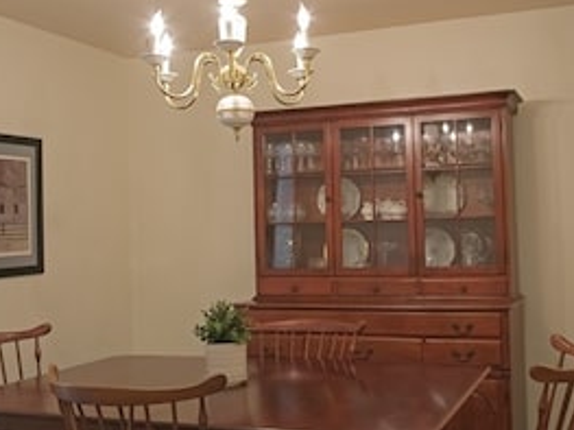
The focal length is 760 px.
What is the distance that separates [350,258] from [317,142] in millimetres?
650

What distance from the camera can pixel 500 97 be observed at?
368 cm

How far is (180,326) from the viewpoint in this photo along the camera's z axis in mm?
4857

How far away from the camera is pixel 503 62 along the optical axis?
13.3 feet

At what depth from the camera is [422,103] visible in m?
3.84

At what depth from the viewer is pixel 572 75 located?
391 cm

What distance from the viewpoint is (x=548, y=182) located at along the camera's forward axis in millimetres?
3954

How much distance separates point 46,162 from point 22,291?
0.72 metres

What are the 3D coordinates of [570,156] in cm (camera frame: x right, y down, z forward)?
(149, -31, 391)

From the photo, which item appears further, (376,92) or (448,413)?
(376,92)

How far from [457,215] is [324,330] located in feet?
3.48

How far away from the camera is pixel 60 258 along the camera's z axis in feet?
14.4

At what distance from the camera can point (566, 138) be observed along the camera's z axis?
392 centimetres

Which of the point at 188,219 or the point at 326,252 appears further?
the point at 188,219

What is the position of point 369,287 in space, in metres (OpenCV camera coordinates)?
(0.44, 0.38, 3.92)

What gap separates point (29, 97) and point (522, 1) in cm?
265

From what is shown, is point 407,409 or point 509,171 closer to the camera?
point 407,409

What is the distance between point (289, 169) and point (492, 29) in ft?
4.37

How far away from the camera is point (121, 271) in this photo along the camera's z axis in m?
4.89

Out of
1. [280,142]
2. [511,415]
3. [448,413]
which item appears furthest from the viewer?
[280,142]

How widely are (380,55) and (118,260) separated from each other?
6.78 feet

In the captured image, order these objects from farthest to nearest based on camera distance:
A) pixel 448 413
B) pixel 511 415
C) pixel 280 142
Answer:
pixel 280 142
pixel 511 415
pixel 448 413

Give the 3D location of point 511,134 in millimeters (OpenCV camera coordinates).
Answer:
(1163, -415, 3857)
